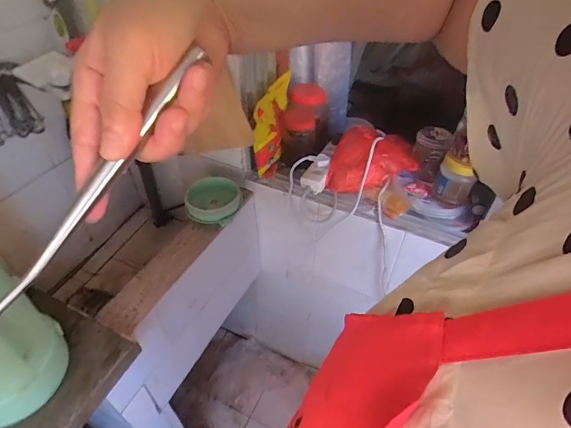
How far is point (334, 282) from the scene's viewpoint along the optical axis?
1053 mm

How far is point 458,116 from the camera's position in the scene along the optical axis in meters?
2.125

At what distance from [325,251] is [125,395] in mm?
543

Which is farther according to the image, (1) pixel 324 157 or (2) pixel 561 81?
(1) pixel 324 157

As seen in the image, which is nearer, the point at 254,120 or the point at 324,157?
the point at 254,120

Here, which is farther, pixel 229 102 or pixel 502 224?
pixel 229 102

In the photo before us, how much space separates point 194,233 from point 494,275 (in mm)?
712

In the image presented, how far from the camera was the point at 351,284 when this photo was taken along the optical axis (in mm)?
1025

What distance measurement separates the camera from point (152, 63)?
0.198m

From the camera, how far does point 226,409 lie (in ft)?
4.477

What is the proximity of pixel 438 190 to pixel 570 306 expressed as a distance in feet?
2.133

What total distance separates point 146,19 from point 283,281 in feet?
3.390

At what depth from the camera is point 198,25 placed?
0.716ft

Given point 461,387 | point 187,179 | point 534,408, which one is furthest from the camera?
point 187,179

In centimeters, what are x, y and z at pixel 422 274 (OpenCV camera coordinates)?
(9.8, 4.3, 27.3)

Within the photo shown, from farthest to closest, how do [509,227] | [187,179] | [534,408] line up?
[187,179], [509,227], [534,408]

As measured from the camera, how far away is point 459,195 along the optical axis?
771 millimetres

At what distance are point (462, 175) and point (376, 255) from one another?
27.6 centimetres

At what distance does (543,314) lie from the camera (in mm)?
179

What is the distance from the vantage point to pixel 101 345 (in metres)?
0.633

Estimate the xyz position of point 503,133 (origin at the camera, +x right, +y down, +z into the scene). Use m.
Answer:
(0.157, -0.058, 0.273)

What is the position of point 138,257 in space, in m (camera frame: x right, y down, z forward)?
(-0.428, 0.126, 1.108)

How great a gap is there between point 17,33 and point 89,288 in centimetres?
62.1
